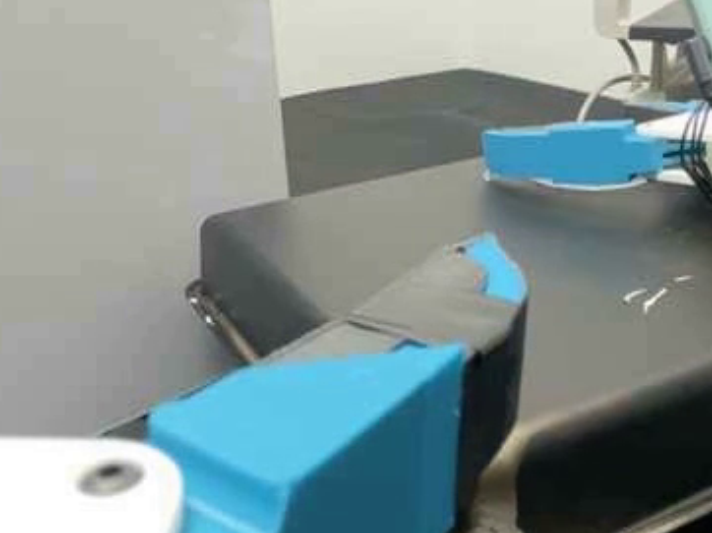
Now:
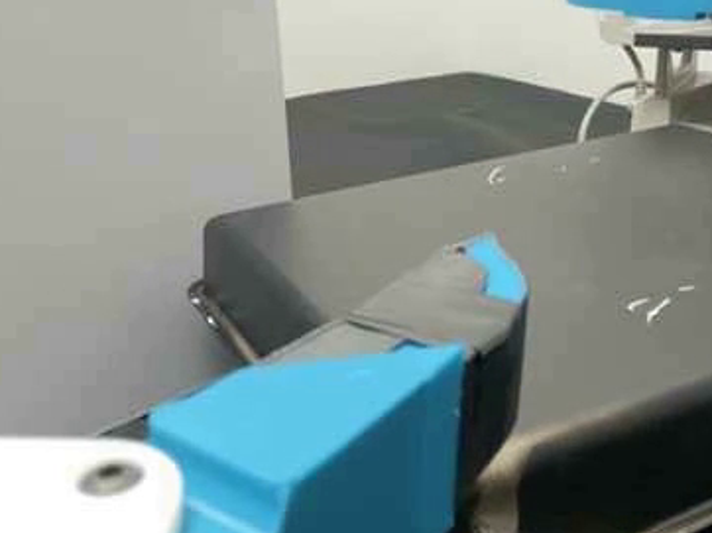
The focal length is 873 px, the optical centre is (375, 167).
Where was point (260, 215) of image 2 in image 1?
[257, 214]
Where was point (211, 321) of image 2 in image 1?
[209, 321]
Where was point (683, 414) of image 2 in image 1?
[681, 402]
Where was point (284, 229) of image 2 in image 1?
[282, 227]
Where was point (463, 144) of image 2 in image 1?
[460, 141]
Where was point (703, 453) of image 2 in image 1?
[701, 441]
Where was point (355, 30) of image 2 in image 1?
[350, 29]
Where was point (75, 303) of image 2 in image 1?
[74, 304]
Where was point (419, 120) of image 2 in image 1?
[417, 118]
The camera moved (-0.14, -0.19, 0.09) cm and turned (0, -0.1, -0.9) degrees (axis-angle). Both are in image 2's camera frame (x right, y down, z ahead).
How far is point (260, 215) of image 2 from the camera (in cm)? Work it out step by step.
Match in image 1: (257, 214)
Lens distortion: small
Corrected for the turn = (257, 214) rotated by (0, 0.1, 0.9) degrees = (258, 212)
Disparity in y = 212 - 215 = -3 px, too small to triangulate
Estimated depth ≈ 50.8 cm
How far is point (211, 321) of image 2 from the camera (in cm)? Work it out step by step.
Match in image 1: (209, 321)
Lens distortion: small
Corrected for the turn = (209, 321) rotated by (0, 0.1, 0.9) degrees = (208, 318)
Disparity in x = 208 - 211 = -3 px, too small to triangulate
Estimated depth ≈ 47.6 cm
